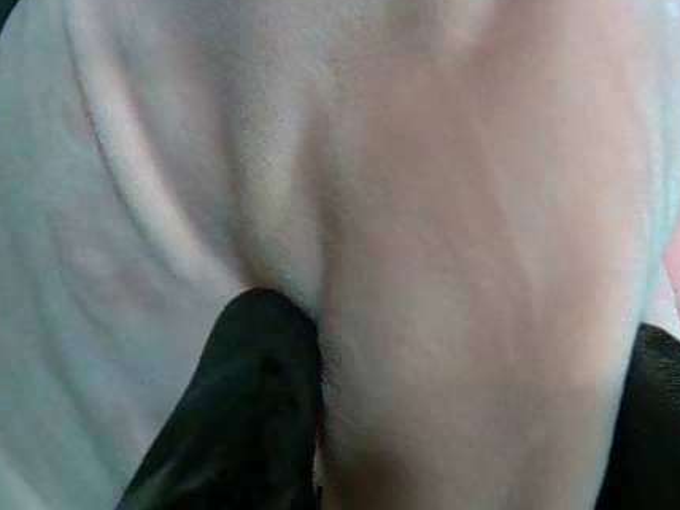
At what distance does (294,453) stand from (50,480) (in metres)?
0.165

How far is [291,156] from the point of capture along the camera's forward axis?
81mm

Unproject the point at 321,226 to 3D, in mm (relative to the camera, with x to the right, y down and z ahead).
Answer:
(-2, -3, 80)

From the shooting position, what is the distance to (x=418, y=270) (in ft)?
0.233

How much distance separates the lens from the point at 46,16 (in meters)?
0.121

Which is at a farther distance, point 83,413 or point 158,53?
point 83,413

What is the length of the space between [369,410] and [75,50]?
7.9 cm

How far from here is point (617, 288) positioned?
0.065m

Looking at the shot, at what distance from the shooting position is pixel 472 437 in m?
0.069

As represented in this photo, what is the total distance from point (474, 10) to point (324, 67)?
19 mm

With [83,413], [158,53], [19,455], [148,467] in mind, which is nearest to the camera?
[148,467]

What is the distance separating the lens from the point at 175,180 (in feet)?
0.330

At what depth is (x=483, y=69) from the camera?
0.231 feet

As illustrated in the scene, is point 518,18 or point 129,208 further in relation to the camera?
point 129,208

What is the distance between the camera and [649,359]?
0.067 meters

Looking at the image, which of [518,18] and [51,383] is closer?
[518,18]

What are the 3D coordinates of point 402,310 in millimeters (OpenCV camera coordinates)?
(7, 6, 72)

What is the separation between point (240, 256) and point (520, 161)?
0.043m

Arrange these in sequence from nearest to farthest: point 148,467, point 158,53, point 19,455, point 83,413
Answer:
point 148,467 → point 158,53 → point 83,413 → point 19,455

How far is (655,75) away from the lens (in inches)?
2.83

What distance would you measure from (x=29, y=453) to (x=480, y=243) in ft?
0.612

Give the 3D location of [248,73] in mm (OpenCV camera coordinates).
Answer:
(-12, -23, 84)

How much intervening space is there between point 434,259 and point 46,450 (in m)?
0.162
